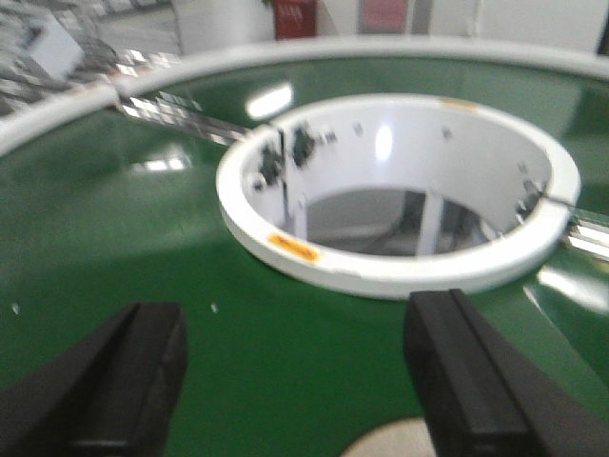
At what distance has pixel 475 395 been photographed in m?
0.09

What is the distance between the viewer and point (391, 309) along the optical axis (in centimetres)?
57.9

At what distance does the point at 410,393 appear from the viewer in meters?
0.48

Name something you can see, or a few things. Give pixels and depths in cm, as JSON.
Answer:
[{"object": "disk", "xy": [392, 442], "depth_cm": 40.2}]

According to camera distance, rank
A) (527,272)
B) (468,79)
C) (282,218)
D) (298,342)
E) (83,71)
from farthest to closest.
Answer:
(83,71) → (468,79) → (282,218) → (527,272) → (298,342)

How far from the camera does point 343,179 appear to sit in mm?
1125

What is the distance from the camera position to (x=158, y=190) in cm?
83.3

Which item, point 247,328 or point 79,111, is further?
point 79,111

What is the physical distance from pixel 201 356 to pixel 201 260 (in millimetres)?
166

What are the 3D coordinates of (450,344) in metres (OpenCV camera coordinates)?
(0.033, 0.029, 0.100)

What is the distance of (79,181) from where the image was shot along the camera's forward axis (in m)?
0.87

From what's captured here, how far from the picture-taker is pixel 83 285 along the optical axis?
2.082 ft

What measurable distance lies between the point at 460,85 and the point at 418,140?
0.28 meters

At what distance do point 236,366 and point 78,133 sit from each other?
29.63 inches

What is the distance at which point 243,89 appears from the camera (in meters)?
1.25

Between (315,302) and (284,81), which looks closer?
(315,302)

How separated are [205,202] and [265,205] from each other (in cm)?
18.4

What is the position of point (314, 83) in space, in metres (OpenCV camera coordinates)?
(0.053, -0.340, 1.281)
